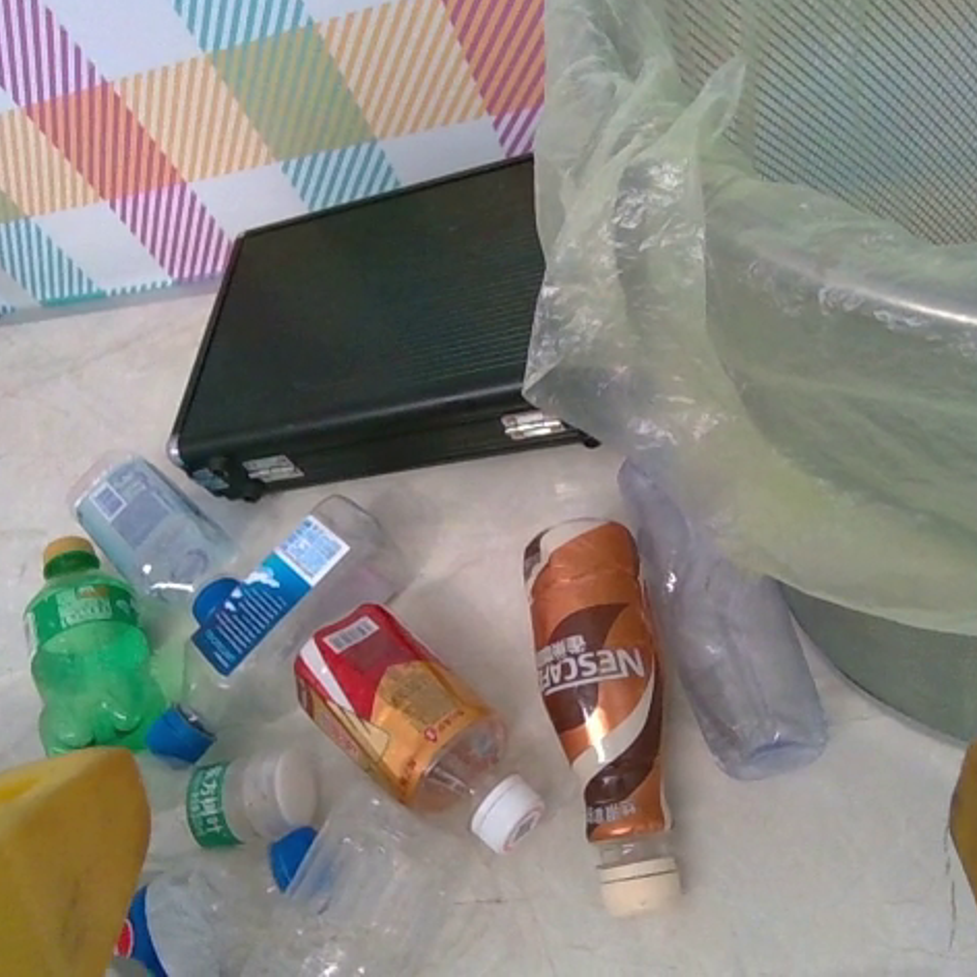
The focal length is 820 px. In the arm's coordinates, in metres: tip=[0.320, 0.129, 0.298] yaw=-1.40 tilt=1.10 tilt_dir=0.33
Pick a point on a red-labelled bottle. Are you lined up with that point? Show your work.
Red-labelled bottle: pixel (390, 708)
Where the gripper would land if lowered vertically: (763, 972)
Gap right in the picture ≈ -0.141 m
Gap up in the picture ≈ 0.100 m
Picture right, in the arm's axes = (cos(yaw), sin(yaw)) = (cos(-1.40), sin(-1.40)) = (0.170, -0.985)
Picture up, in the arm's axes = (-sin(yaw), cos(yaw)) = (0.985, 0.170)
Move = gap right × picture right + gap up × picture up = -0.141 × (0.170, -0.985) + 0.100 × (0.985, 0.170) = (0.075, 0.156) m
New position = tip + move = (0.320, 0.129) + (0.075, 0.156) = (0.395, 0.285) m
Distance to move = √(0.075² + 0.156²) = 0.173 m
Lined up (within 0.02 m)? 0.173 ≥ 0.02, so no
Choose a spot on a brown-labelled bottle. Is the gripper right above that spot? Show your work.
Brown-labelled bottle: pixel (586, 690)
Where the gripper would land if lowered vertically: (763, 972)
Gap right in the picture ≈ -0.053 m
Gap up in the picture ≈ 0.100 m
Picture right, in the arm's axes = (cos(yaw), sin(yaw)) = (cos(-1.40), sin(-1.40)) = (0.170, -0.985)
Picture up, in the arm's axes = (-sin(yaw), cos(yaw)) = (0.985, 0.170)
Move = gap right × picture right + gap up × picture up = -0.053 × (0.170, -0.985) + 0.100 × (0.985, 0.170) = (0.089, 0.069) m
New position = tip + move = (0.320, 0.129) + (0.089, 0.069) = (0.409, 0.198) m
Distance to move = √(0.089² + 0.069²) = 0.113 m
Lined up (within 0.02 m)? 0.113 ≥ 0.02, so no
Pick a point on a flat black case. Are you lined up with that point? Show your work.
Flat black case: pixel (381, 317)
Where the gripper would land if lowered vertically: (763, 972)
Gap right in the picture ≈ -0.167 m
Gap up in the picture ≈ 0.341 m
Picture right, in the arm's axes = (cos(yaw), sin(yaw)) = (cos(-1.40), sin(-1.40)) = (0.170, -0.985)
Picture up, in the arm's axes = (-sin(yaw), cos(yaw)) = (0.985, 0.170)
Move = gap right × picture right + gap up × picture up = -0.167 × (0.170, -0.985) + 0.341 × (0.985, 0.170) = (0.307, 0.222) m
New position = tip + move = (0.320, 0.129) + (0.307, 0.222) = (0.627, 0.351) m
Distance to move = √(0.307² + 0.222²) = 0.379 m
Lined up (within 0.02 m)? 0.379 ≥ 0.02, so no
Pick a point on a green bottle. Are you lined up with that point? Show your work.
Green bottle: pixel (92, 646)
Where the gripper would land if lowered vertically: (763, 972)
Gap right in the picture ≈ -0.334 m
Gap up in the picture ≈ 0.158 m
Picture right, in the arm's axes = (cos(yaw), sin(yaw)) = (cos(-1.40), sin(-1.40)) = (0.170, -0.985)
Picture up, in the arm's axes = (-sin(yaw), cos(yaw)) = (0.985, 0.170)
Move = gap right × picture right + gap up × picture up = -0.334 × (0.170, -0.985) + 0.158 × (0.985, 0.170) = (0.099, 0.356) m
New position = tip + move = (0.320, 0.129) + (0.099, 0.356) = (0.419, 0.485) m
Distance to move = √(0.099² + 0.356²) = 0.370 m
Lined up (within 0.02 m)? 0.370 ≥ 0.02, so no
